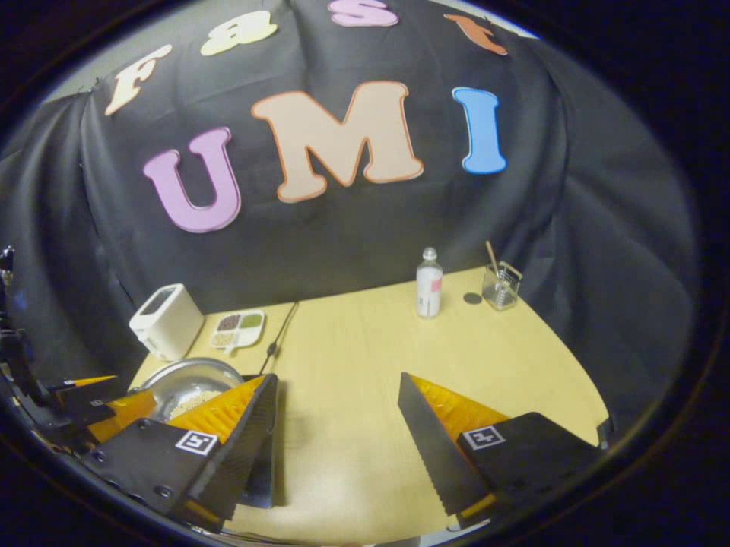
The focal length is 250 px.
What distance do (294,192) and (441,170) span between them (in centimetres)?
37.2

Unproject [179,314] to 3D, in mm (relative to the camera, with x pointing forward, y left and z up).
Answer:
(530, 518, -129)

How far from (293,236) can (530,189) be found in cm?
75.2

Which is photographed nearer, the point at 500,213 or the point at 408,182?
the point at 408,182

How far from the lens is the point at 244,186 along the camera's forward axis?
0.489 m

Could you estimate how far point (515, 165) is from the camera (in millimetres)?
562

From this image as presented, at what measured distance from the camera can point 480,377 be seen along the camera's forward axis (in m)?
0.411

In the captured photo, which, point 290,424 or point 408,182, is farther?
point 408,182

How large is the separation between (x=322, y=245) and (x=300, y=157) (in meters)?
0.259

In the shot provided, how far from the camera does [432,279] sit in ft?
1.754

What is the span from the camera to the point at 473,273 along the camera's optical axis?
76.8cm

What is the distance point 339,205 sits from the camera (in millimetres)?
566

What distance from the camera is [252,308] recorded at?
0.699m

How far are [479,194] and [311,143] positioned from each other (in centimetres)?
47.1

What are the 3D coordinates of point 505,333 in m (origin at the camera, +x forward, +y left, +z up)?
(0.505, -0.346, -0.161)

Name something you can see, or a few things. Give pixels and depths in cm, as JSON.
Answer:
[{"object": "table", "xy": [378, 365], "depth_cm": 48.5}]

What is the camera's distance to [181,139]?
1.204 feet

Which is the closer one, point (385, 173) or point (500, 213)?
point (385, 173)
